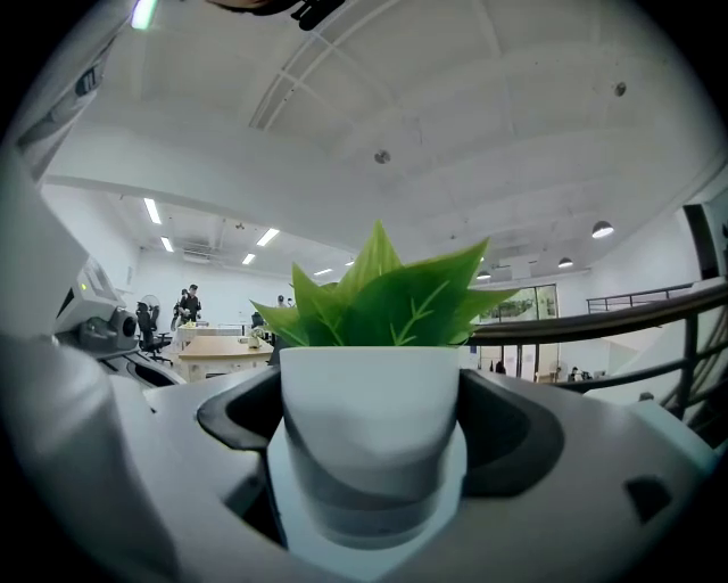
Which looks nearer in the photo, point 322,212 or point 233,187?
point 233,187

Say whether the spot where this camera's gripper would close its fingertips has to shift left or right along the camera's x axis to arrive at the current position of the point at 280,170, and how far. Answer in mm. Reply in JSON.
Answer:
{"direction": "left", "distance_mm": 1200}

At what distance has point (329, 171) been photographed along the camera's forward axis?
2.48m

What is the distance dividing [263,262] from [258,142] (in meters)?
5.61

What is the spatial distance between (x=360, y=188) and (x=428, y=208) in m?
1.78

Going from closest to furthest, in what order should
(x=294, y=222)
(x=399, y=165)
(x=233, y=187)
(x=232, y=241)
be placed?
(x=233, y=187) < (x=294, y=222) < (x=399, y=165) < (x=232, y=241)

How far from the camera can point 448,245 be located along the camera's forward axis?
206.27 inches

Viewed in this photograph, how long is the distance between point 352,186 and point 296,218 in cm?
130.8

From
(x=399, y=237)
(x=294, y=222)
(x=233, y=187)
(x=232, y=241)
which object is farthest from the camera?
(x=232, y=241)

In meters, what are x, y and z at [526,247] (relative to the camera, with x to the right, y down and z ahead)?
(5.317, -1.371, 4.566)

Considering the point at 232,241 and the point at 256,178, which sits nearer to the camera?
the point at 256,178

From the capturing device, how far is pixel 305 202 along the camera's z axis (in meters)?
2.26

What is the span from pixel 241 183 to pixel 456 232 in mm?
5085

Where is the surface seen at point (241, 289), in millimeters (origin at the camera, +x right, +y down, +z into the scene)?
(-5092, 73, 5914)

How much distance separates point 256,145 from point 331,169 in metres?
1.24

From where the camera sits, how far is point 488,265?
551.3cm

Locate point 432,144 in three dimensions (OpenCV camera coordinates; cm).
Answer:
(101.4, -231.5, 219.3)

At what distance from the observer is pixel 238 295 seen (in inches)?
228.77

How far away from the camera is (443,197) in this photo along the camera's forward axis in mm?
3394

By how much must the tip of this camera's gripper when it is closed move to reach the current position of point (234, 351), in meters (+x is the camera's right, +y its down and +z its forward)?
(-1.128, 0.481, 1.074)

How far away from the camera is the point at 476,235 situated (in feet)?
15.22

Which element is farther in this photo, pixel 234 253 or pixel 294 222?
pixel 234 253

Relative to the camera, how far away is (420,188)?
3.21 meters

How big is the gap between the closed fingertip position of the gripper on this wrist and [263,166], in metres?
2.65

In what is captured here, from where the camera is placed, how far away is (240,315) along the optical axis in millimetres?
5845

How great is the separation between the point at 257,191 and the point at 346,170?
1.66m

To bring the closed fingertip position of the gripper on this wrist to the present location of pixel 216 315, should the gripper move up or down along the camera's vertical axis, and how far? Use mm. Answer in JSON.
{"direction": "down", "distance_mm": 990}
